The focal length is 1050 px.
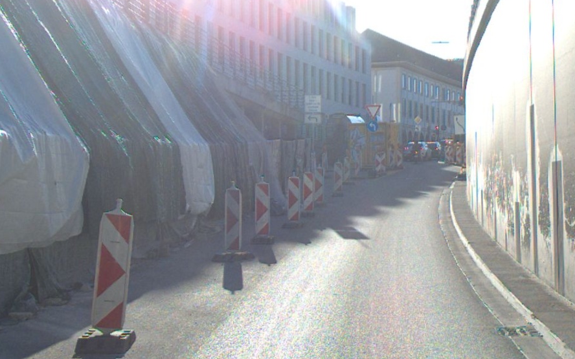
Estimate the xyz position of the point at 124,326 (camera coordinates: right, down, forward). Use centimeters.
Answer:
(-149, 129, 972)

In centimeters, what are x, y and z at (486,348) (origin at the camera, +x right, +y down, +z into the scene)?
(185, 150, 960)

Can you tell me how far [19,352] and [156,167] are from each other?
8457 mm

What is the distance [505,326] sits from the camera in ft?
35.8

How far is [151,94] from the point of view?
21.6m

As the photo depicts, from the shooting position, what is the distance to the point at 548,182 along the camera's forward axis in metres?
13.7

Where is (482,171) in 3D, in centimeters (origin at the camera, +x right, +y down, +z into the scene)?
(472, -17, 2503)

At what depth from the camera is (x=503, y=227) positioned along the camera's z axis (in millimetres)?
19604

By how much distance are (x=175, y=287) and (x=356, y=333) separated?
446 cm

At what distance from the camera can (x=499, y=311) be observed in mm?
11991

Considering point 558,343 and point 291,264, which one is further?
point 291,264

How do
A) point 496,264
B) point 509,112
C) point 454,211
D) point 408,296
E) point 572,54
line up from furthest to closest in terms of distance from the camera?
point 454,211, point 509,112, point 496,264, point 408,296, point 572,54

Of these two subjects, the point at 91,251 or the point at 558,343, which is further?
the point at 91,251

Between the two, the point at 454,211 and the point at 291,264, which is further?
the point at 454,211

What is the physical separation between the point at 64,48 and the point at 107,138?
226 centimetres

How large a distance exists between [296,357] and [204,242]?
41.6 feet

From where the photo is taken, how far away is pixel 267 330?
10570mm

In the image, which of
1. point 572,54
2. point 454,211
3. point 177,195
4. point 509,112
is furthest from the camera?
point 454,211

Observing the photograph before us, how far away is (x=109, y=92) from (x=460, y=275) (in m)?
6.51

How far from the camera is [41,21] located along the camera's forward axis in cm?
1629

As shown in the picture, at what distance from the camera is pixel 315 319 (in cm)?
1142

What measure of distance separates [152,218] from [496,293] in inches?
253

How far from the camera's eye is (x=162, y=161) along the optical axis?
1898cm
